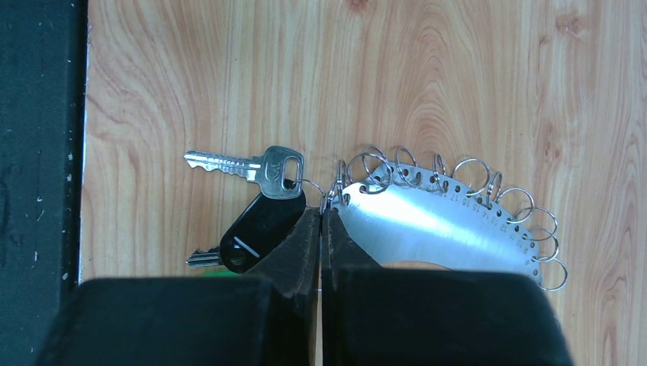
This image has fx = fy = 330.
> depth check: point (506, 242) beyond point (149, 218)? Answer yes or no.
yes
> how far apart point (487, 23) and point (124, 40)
It's about 199 mm.
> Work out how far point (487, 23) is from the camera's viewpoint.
Looks like 200 mm.
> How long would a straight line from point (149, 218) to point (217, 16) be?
It's about 91 mm.
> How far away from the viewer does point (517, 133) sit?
214 mm, roughly.
